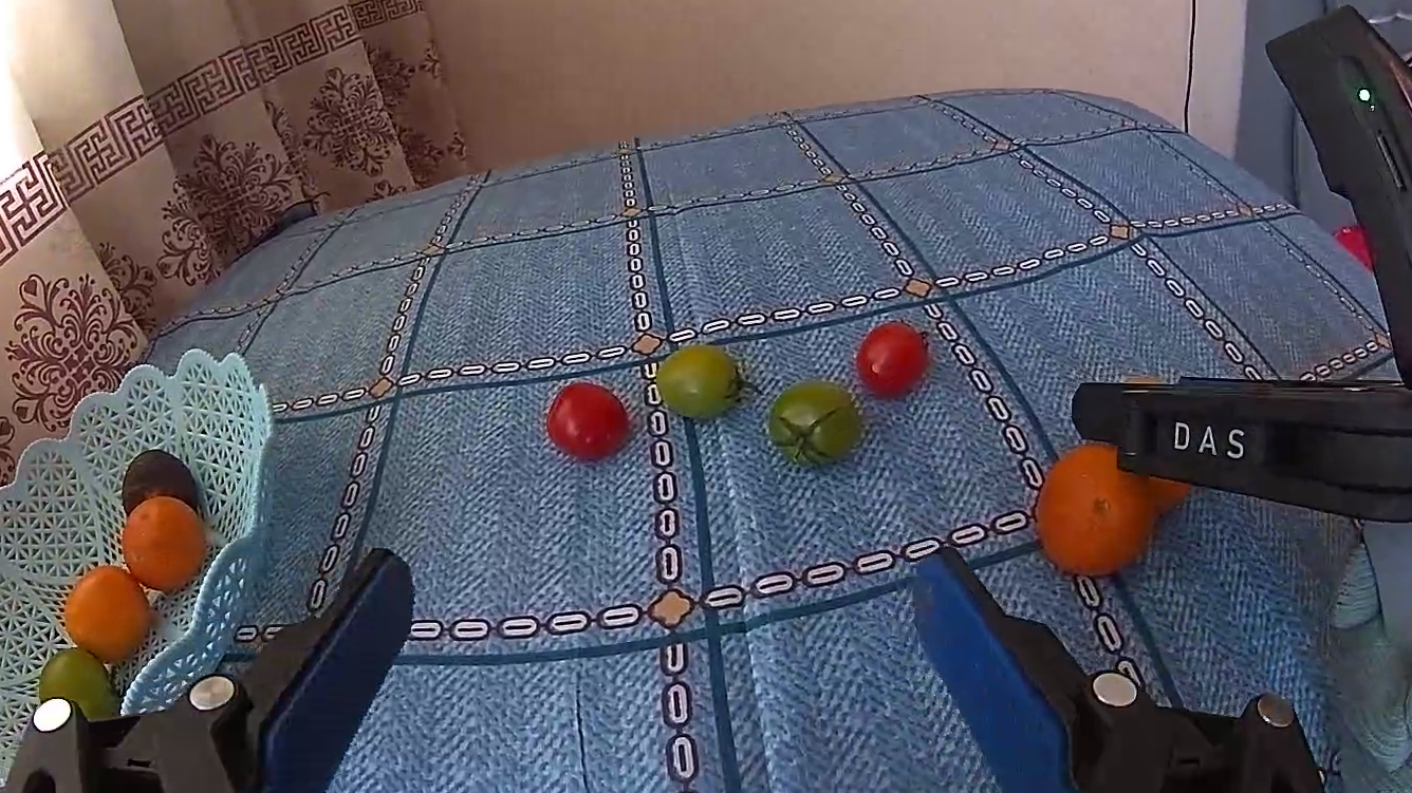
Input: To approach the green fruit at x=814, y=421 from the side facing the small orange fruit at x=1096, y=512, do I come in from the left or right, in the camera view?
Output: Right
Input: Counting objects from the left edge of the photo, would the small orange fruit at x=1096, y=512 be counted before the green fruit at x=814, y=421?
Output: No
